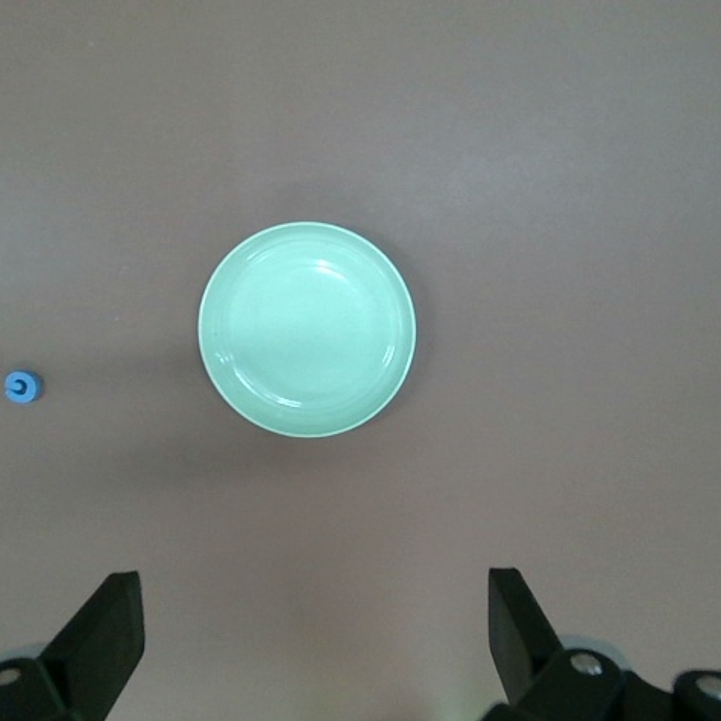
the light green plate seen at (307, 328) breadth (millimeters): 200
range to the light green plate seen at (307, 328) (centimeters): 55.6
